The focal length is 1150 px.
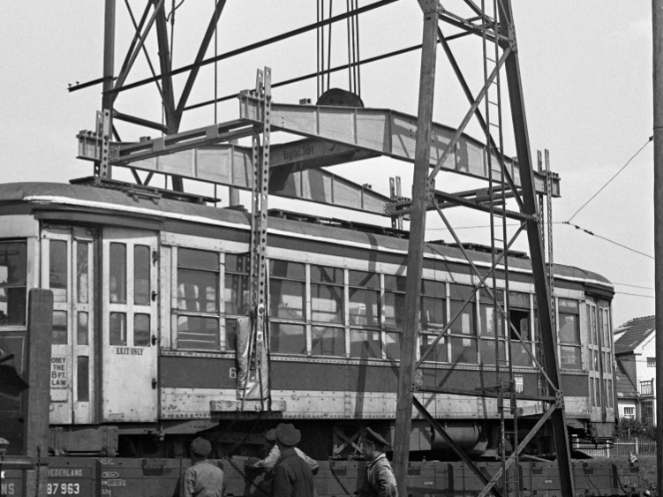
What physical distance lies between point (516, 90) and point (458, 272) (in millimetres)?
3454

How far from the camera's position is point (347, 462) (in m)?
14.6

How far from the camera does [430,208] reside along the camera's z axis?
14.5 m

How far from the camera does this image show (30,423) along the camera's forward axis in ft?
35.0

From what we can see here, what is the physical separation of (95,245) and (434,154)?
17.7 feet

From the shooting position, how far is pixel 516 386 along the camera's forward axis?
18626 mm

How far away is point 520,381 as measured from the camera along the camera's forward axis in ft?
61.4

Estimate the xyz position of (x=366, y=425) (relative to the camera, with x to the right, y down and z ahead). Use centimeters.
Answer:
(51, 254, 1640)

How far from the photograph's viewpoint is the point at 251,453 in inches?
585

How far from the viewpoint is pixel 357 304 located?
16.2 metres

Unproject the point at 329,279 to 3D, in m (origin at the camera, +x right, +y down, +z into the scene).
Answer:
(-0.02, 0.43, 15.85)

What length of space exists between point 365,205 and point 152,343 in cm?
669

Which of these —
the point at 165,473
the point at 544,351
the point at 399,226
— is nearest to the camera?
the point at 165,473

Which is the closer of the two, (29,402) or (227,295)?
(29,402)

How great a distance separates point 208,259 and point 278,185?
382 cm

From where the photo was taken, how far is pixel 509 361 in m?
15.4

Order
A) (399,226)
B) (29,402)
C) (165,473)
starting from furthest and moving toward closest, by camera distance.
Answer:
1. (399,226)
2. (165,473)
3. (29,402)

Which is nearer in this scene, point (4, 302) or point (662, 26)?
point (4, 302)

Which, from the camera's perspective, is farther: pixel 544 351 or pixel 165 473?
pixel 544 351

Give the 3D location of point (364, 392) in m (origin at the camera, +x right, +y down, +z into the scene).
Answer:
(0.46, 2.02, 16.10)

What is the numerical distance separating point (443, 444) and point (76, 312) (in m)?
6.94

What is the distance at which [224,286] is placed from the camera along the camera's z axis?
14.5 m

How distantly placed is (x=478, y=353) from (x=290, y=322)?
411cm
